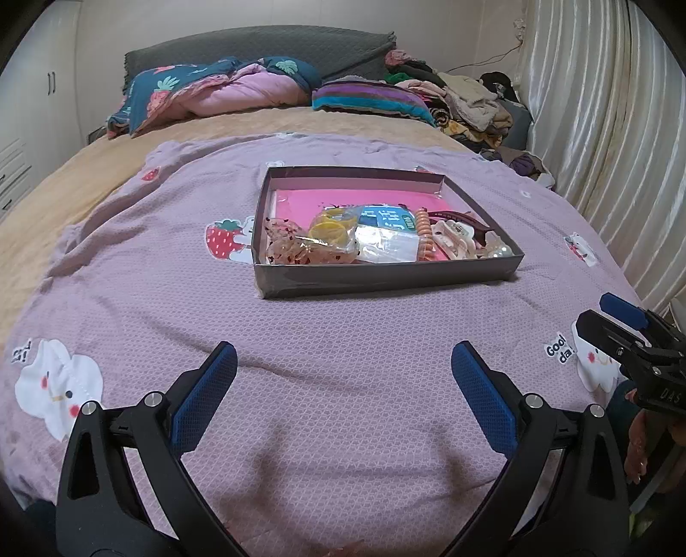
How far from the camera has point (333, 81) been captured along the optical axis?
3.479 ft

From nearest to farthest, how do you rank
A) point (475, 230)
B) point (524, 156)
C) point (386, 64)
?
point (475, 230) → point (524, 156) → point (386, 64)

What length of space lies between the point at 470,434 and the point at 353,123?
98.2 cm

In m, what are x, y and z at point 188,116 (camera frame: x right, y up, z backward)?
(-0.737, 0.749, -0.942)

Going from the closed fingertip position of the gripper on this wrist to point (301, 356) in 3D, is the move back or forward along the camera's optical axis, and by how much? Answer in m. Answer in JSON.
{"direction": "forward", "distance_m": 0.057}

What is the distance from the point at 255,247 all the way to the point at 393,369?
15.4 cm

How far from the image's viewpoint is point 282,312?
21.8 centimetres

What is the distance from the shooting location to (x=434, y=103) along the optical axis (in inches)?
54.06

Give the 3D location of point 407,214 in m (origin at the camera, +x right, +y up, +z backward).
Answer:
(0.091, 0.082, -0.358)

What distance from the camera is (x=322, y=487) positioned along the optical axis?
12.1 centimetres

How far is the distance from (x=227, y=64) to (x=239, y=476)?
4.876ft

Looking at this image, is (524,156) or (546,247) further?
(524,156)

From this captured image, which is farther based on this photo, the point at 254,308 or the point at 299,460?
the point at 254,308

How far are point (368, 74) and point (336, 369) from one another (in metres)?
2.147

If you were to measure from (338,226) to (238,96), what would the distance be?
1138mm

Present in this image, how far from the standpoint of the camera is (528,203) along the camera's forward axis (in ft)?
1.538

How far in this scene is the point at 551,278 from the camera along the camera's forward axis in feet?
0.952

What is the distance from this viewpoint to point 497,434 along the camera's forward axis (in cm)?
6.1

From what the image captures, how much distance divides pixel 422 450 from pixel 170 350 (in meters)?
0.199

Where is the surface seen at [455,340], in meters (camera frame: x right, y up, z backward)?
(0.099, -0.060, -0.213)

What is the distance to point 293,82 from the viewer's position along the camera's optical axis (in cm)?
101.8

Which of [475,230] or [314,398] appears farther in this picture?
[475,230]

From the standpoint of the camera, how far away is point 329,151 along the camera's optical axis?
530mm

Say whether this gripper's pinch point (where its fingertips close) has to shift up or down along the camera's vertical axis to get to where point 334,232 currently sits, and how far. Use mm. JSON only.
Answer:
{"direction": "up", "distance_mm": 73}

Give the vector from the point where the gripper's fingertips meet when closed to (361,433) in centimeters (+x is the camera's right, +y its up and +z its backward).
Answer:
(1.3, -7.1, -2.0)

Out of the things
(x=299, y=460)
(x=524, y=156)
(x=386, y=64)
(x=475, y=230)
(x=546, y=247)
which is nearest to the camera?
(x=299, y=460)

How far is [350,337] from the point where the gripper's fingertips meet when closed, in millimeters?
78
